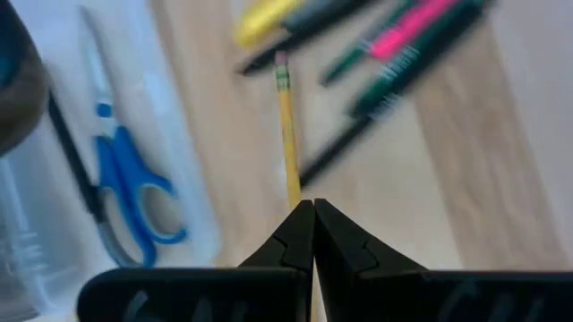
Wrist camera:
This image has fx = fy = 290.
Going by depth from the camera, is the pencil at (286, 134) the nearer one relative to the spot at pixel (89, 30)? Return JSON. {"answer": true}
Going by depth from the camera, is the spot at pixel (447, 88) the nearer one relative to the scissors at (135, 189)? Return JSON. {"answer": true}
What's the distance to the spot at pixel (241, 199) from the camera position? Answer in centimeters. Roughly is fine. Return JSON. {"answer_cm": 19}
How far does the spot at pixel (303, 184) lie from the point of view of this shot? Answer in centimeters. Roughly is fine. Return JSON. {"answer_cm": 18}
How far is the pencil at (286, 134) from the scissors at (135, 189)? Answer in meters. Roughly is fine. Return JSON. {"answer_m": 0.11}
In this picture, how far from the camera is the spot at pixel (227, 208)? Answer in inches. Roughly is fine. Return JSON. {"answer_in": 8}
